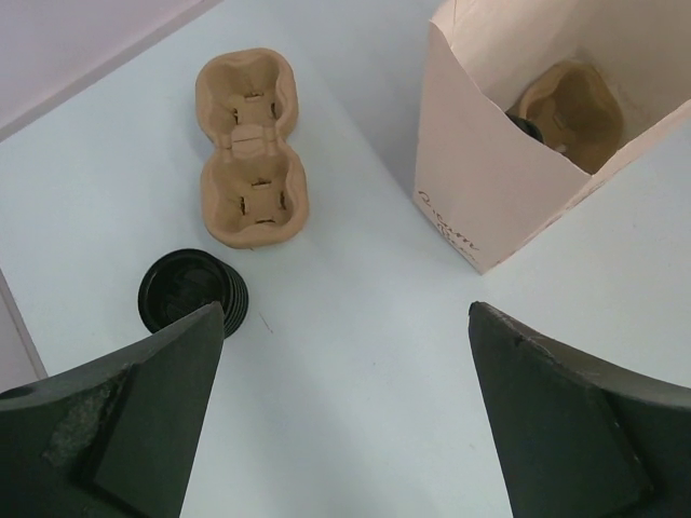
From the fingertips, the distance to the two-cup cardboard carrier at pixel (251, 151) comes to thirty-two centimetres.
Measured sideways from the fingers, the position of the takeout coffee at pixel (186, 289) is sixteen centimetres to the left.
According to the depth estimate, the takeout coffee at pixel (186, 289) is forty-one centimetres from the camera.
